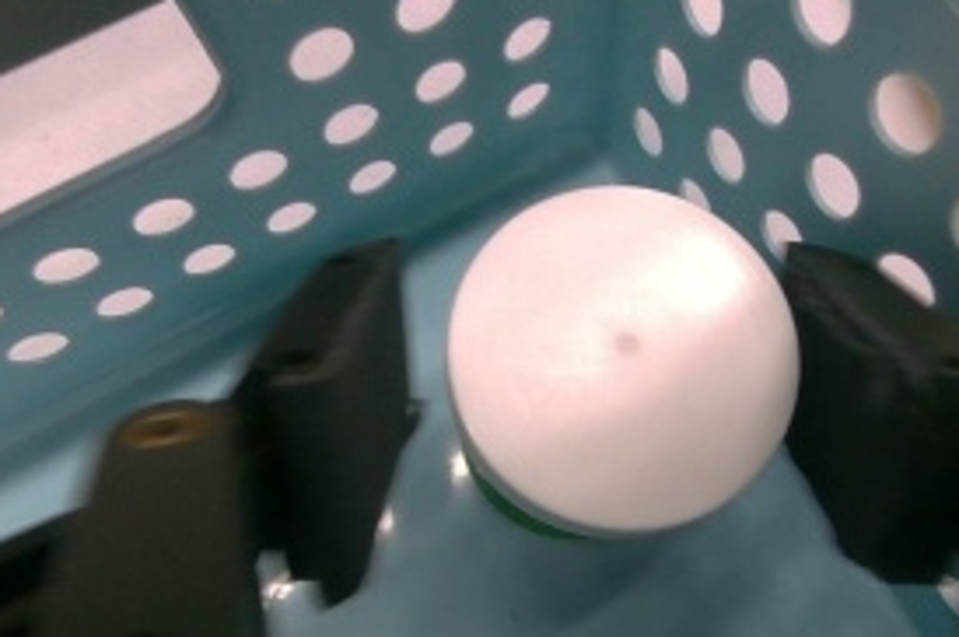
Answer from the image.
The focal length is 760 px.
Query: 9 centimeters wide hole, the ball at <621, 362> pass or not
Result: Yes.
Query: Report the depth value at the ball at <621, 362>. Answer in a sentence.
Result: The ball at <621, 362> sits 0.080 meters from the camera.
